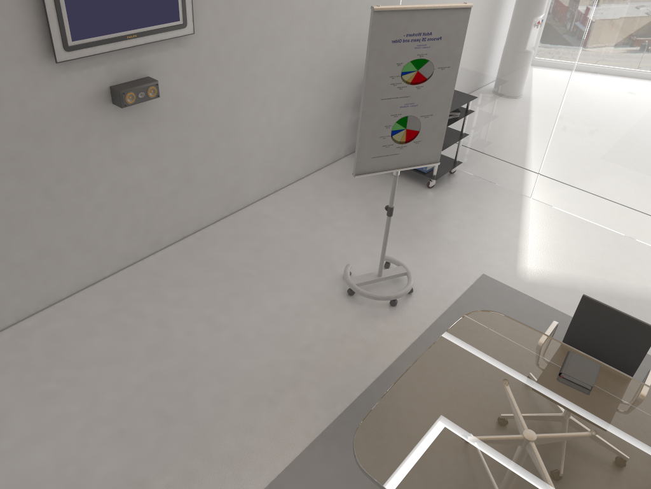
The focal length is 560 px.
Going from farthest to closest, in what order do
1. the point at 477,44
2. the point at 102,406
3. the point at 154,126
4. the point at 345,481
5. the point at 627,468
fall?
the point at 477,44 → the point at 154,126 → the point at 102,406 → the point at 345,481 → the point at 627,468

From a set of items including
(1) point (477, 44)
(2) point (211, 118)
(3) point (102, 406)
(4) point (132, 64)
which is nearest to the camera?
(3) point (102, 406)

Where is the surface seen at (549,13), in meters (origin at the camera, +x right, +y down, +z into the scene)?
(1.95, -2.01, 4.92)

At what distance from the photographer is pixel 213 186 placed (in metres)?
4.79

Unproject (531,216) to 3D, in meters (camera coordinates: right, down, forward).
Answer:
(1.99, -0.27, 5.47)

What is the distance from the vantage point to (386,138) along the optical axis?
3.64 metres

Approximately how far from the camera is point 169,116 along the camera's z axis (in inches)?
162

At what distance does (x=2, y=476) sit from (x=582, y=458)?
286 centimetres

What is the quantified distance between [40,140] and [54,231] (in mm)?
648

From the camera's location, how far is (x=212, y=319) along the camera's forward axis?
4.00m

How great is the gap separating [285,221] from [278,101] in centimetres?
106

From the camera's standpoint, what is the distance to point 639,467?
2.42 m

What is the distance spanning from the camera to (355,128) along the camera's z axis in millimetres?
6145

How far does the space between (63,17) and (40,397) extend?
87.0 inches

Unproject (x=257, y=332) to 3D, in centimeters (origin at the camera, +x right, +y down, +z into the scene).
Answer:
(-47, 61, 393)

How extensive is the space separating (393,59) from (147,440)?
261 cm

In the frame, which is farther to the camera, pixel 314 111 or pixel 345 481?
pixel 314 111

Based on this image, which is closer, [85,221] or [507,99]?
[85,221]

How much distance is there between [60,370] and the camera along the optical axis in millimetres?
3541

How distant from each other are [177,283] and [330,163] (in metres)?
2.41

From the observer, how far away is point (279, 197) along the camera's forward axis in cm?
542

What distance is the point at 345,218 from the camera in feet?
17.0
